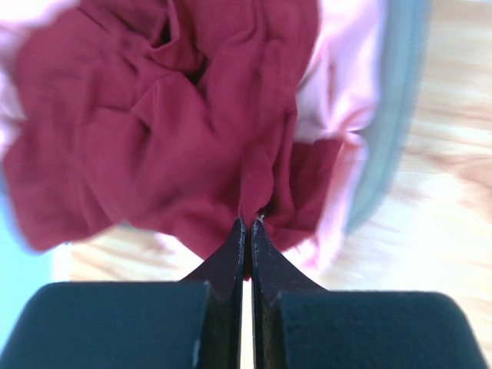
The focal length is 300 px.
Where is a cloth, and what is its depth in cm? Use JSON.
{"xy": [233, 82], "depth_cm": 19.6}
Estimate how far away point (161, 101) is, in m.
0.20
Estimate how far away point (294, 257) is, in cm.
21.2
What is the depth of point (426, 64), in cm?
25.4
